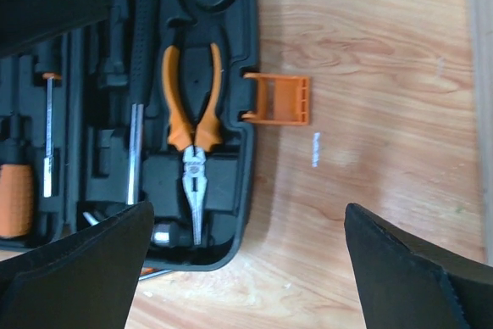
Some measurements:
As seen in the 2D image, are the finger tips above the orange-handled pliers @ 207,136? No.
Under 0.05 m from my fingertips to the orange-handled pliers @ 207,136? no
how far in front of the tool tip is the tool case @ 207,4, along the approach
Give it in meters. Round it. 0.17 m from the fingertips.
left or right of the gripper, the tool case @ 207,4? That's left.
